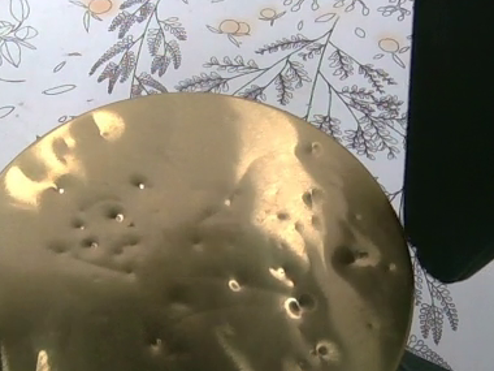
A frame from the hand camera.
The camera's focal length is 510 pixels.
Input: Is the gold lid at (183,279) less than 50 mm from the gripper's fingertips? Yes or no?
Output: No.
